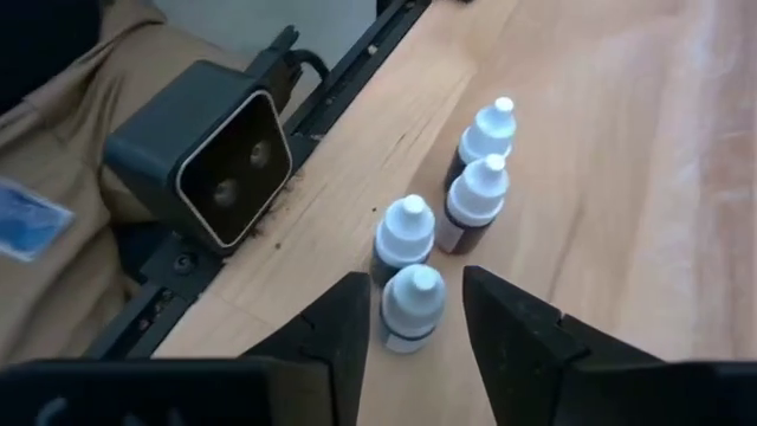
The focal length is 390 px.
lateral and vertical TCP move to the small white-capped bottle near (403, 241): 4 millimetres to the left; 11 millimetres up
